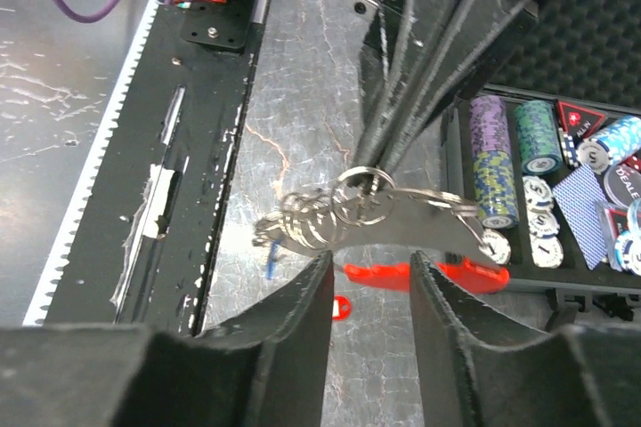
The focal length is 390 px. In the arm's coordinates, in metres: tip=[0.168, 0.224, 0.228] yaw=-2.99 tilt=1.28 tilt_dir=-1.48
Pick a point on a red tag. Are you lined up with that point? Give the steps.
Red tag: at (344, 306)
Where the gripper would land, going straight down: (326, 323)
Gap right in the image ≈ 0.017 m
Gap up in the image ≈ 0.016 m
Image right, in the arm's axes = (cos(yaw), sin(yaw)) = (cos(-2.99), sin(-2.99)) = (-0.989, -0.151)
Image up, in the arm's axes = (-sin(yaw), cos(yaw)) = (0.151, -0.989)
Move = gap right × image right + gap up × image up = 0.017 × (-0.989, -0.151) + 0.016 × (0.151, -0.989) = (-0.014, -0.018) m
Goal = tip + move = (0.168, 0.224) + (-0.014, -0.018) = (0.154, 0.206) m
Length of the move = √((-0.014)² + (-0.018)²) = 0.023 m
Lined up (within 0.02 m)? 0.023 ≥ 0.02, so no
